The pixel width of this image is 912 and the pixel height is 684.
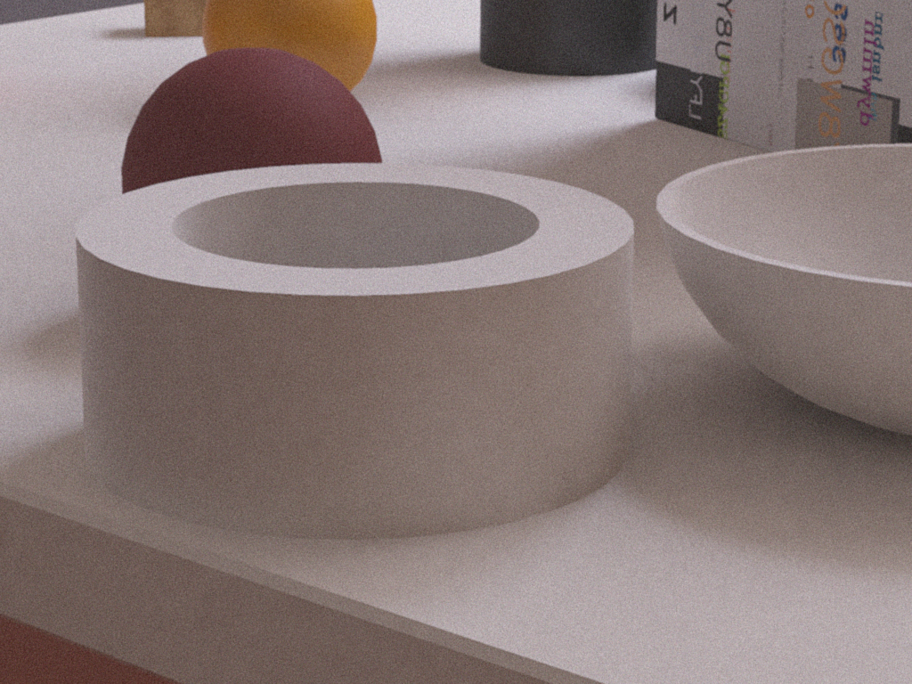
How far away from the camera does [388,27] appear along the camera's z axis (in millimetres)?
1051

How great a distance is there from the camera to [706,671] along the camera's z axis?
405mm

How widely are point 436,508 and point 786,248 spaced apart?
0.517 ft

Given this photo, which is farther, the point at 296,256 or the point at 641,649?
the point at 296,256

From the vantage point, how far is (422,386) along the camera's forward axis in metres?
0.456

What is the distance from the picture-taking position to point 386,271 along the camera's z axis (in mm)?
466

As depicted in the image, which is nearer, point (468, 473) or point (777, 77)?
point (468, 473)

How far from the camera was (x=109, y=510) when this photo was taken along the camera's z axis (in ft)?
1.567

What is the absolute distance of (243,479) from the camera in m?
0.463

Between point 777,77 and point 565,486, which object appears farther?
point 777,77

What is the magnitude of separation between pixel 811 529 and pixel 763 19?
35.6 centimetres

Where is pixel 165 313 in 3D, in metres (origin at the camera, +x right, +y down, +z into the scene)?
(-0.055, -0.005, 0.462)

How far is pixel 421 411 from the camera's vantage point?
45.7 cm

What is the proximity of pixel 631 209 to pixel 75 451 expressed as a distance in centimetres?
25.7

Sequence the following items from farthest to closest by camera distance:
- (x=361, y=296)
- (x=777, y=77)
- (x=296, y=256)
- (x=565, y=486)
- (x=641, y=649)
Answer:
(x=777, y=77)
(x=296, y=256)
(x=565, y=486)
(x=361, y=296)
(x=641, y=649)

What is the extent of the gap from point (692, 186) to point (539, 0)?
380 mm

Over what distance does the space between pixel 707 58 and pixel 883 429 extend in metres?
0.319

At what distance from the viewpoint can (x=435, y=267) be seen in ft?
1.537

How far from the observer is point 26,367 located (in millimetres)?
569

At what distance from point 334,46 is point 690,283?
1.124 feet

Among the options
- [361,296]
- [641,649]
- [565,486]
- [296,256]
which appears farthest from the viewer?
[296,256]

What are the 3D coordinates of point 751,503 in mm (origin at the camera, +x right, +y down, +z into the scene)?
(58, 32, 482)

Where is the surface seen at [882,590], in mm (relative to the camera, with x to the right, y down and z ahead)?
(77, 45, 439)
